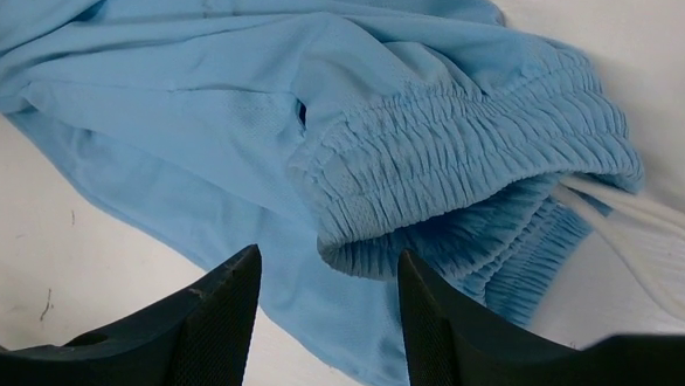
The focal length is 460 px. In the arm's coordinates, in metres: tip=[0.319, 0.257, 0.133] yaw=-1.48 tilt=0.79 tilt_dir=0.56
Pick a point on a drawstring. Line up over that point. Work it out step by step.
Drawstring: at (645, 211)
Going straight down, the gripper lands at: (345, 246)
Offset right in the image ≈ 0.104 m
Offset up in the image ≈ 0.003 m
Image right, in the arm's axes = (cos(yaw), sin(yaw)) = (cos(-1.48), sin(-1.48)) = (0.091, -0.996)
Image up, in the arm's axes = (-sin(yaw), cos(yaw)) = (0.996, 0.091)
Move = offset right * image right + offset up * image up = 0.104 * (0.091, -0.996) + 0.003 * (0.996, 0.091) = (0.012, -0.103) m
Target = tip + move = (0.319, 0.257) + (0.012, -0.103) = (0.331, 0.154) m
Length of the move = sqrt(0.012^2 + (-0.103)^2) = 0.104 m
Lined up already (within 0.02 m)? 0.104 >= 0.02, so no
